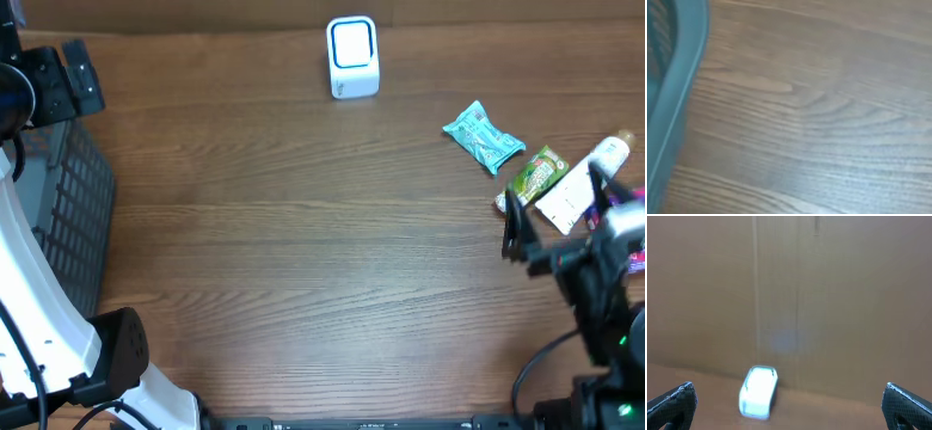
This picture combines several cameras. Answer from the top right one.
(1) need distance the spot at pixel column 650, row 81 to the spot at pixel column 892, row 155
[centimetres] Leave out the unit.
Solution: 28.4
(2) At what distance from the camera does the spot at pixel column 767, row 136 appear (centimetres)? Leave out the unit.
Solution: 51.1
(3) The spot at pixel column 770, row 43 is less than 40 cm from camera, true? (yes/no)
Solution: No.
